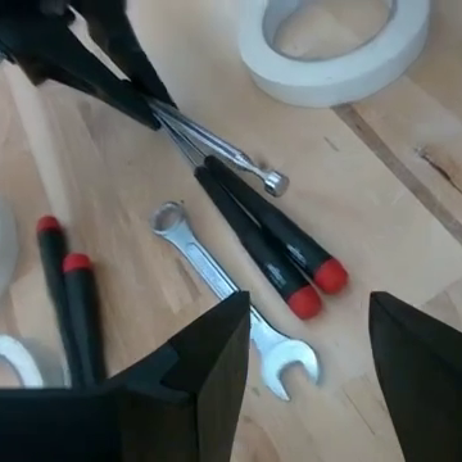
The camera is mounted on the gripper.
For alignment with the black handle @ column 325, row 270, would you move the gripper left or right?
Pretty sure it's right.
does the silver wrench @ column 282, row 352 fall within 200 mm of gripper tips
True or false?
true
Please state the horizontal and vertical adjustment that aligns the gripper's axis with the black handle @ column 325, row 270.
The sideways and vertical offset from the gripper's axis to the black handle @ column 325, row 270 is 1.4 cm to the right and 2.6 cm down.
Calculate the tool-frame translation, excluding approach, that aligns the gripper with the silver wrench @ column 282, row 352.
Move the gripper 0.5 cm to the left and 6.0 cm down.
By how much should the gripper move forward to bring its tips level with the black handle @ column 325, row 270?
Still 7.3 cm.
